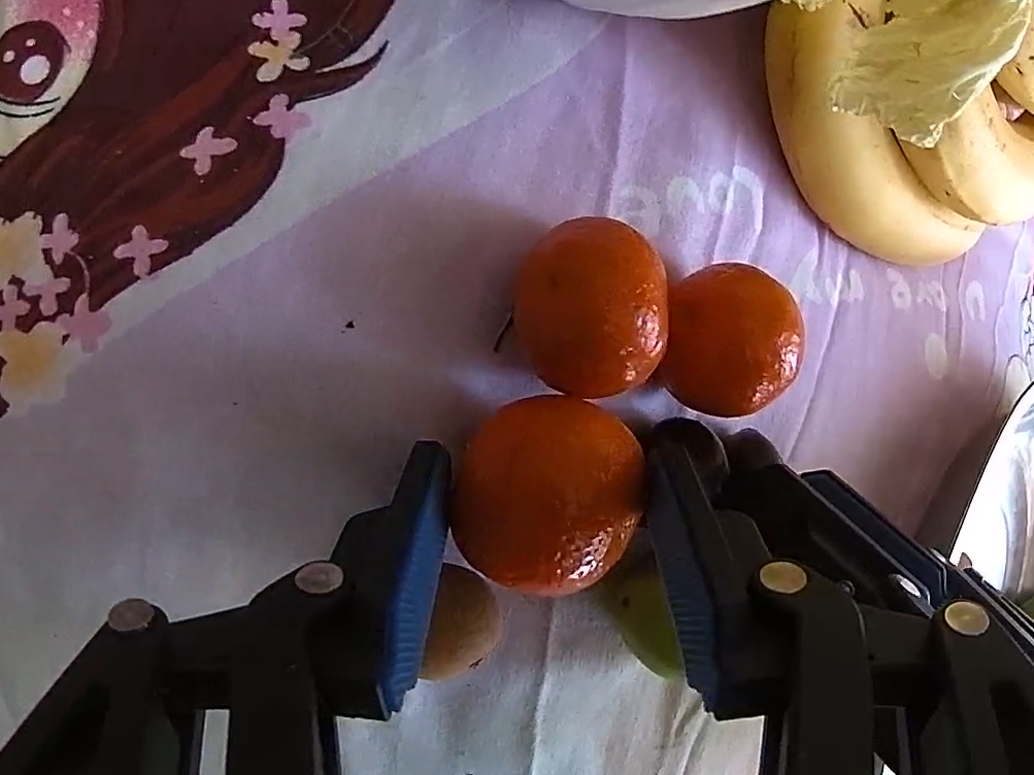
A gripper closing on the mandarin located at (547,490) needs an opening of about 0.04m.
